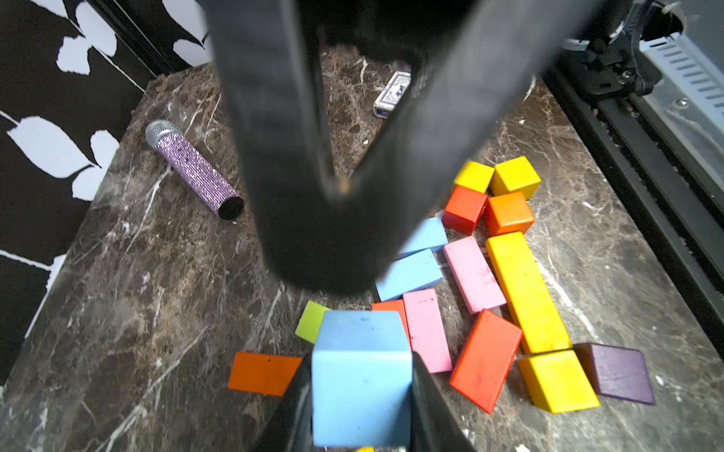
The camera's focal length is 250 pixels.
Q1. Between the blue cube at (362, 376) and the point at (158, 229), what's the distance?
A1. About 0.405 m

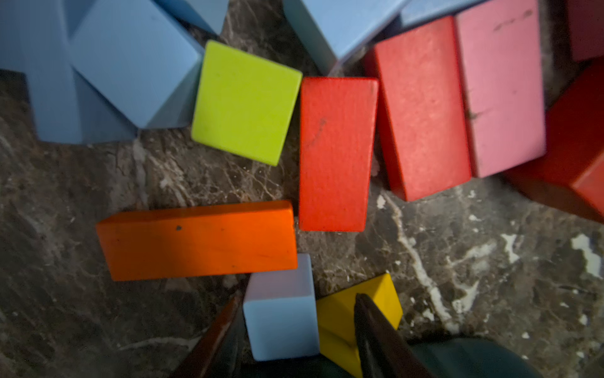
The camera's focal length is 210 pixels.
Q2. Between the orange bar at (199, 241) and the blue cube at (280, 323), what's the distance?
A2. About 0.049 m

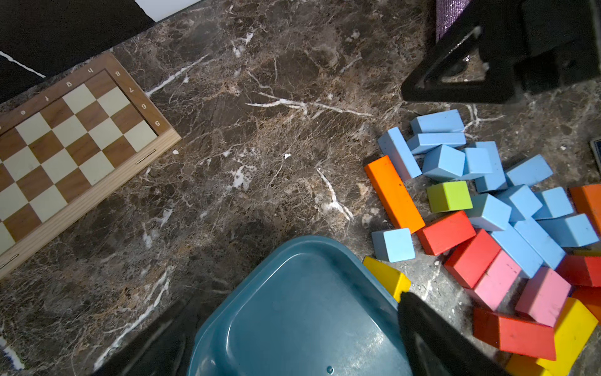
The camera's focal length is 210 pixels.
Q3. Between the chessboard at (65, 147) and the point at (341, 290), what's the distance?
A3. About 0.325 m

